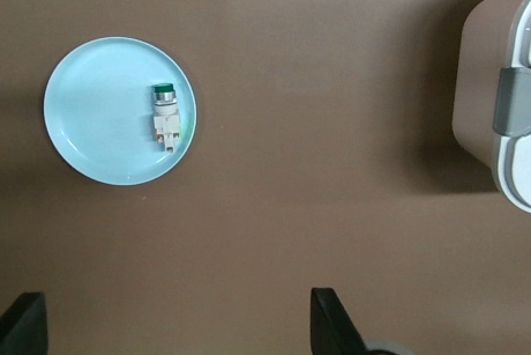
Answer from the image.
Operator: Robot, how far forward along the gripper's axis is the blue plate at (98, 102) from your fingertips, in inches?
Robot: 15.4 in ahead.
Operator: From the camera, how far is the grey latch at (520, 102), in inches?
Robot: Somewhere near 16.0 in.
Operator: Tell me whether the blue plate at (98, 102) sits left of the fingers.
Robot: yep
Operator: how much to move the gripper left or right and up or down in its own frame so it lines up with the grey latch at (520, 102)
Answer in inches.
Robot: In the gripper frame, pointing the fingers straight at the grey latch at (520, 102) calls for a shift of 11.6 in to the right and 2.6 in up.
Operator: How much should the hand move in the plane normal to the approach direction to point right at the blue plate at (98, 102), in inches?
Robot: Move the gripper 5.0 in to the left and 2.5 in up.
